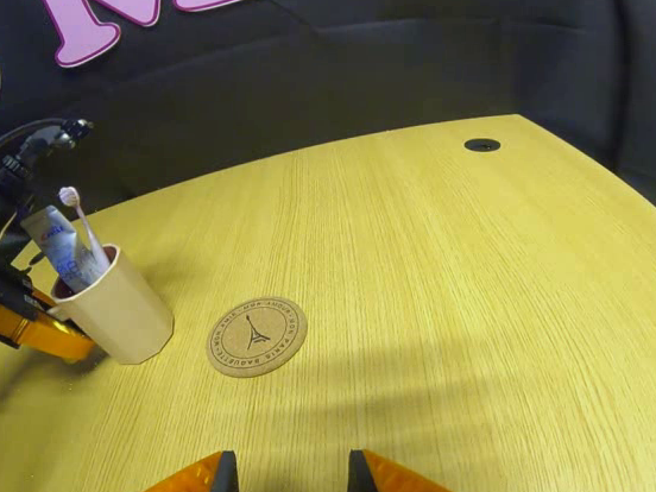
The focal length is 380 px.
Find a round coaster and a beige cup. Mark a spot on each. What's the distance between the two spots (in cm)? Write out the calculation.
Round coaster: at (257, 336), depth: about 31.1 cm
Beige cup: at (114, 309), depth: about 30.4 cm
Difference in the image plane: about 12.4 cm
Depth difference = 31.1 - 30.4 = 0.7 cm
Total distance = sqrt(difference in the image plane^2 + depth difference^2) = sqrt(12.4^2 + 0.7^2) = 12.4 cm
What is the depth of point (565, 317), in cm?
21.5
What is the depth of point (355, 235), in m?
0.378
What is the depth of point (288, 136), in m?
0.587
